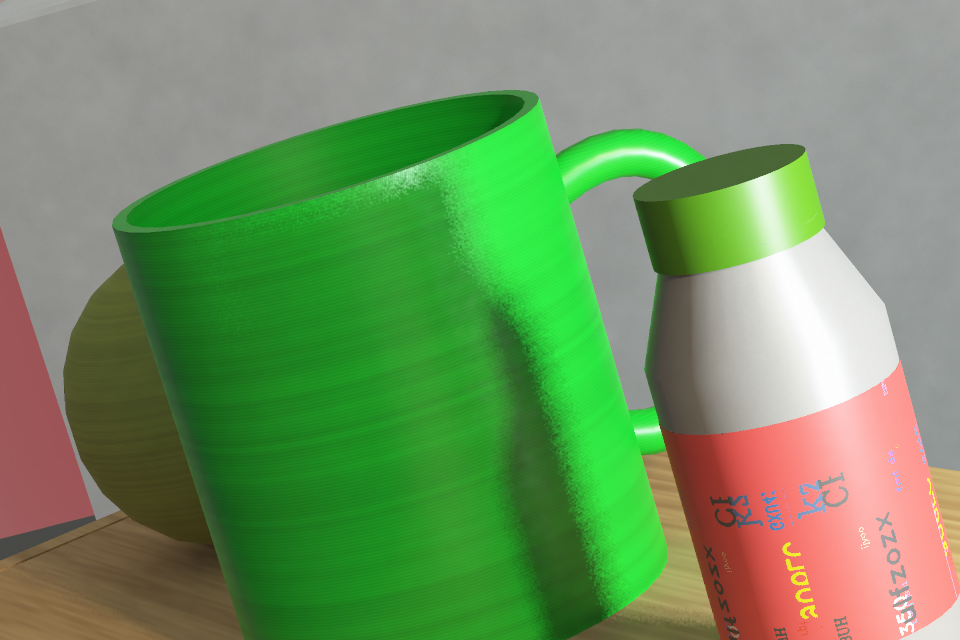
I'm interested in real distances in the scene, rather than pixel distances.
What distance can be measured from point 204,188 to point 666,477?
12.6 cm

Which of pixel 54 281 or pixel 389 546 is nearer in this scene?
pixel 389 546

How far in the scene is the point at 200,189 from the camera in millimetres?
664

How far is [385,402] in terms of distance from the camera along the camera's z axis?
1.959 ft

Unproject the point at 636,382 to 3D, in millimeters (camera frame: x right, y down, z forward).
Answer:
(100, 40, 1980)

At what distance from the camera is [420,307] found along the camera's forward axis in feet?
1.952

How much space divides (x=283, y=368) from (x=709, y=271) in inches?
4.64

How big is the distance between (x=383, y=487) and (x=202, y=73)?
1.378 metres

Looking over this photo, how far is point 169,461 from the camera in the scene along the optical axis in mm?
714

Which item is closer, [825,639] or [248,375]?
[825,639]

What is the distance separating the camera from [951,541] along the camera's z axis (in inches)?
23.81

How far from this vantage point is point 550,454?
61.0 centimetres

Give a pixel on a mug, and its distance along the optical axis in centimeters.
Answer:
[404,375], 59.6 centimeters

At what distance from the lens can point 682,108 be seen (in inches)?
76.12

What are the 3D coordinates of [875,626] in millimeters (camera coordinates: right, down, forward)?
(66, 51, 516)

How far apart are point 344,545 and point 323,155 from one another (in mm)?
106

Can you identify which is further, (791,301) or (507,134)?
(507,134)

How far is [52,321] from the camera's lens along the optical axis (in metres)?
2.007
